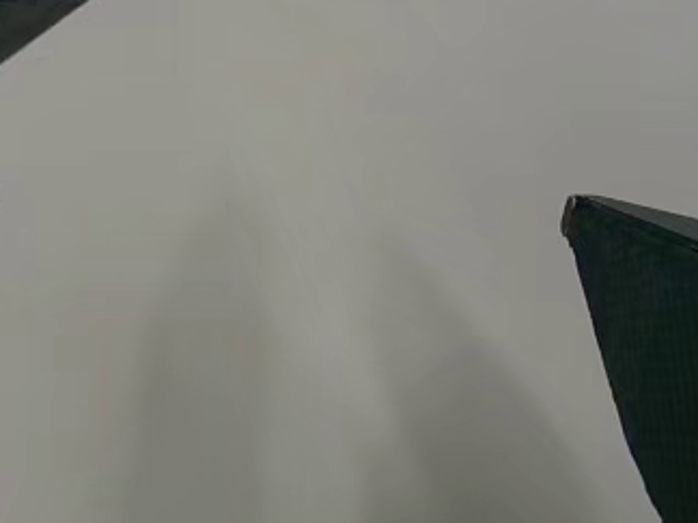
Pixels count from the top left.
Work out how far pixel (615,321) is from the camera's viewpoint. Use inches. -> 3.8
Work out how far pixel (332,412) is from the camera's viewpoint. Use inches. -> 5.4
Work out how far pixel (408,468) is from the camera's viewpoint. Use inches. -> 5.1
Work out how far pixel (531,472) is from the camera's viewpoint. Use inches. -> 4.8
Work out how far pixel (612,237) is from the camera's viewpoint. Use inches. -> 3.8
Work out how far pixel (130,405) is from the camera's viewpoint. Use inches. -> 5.5
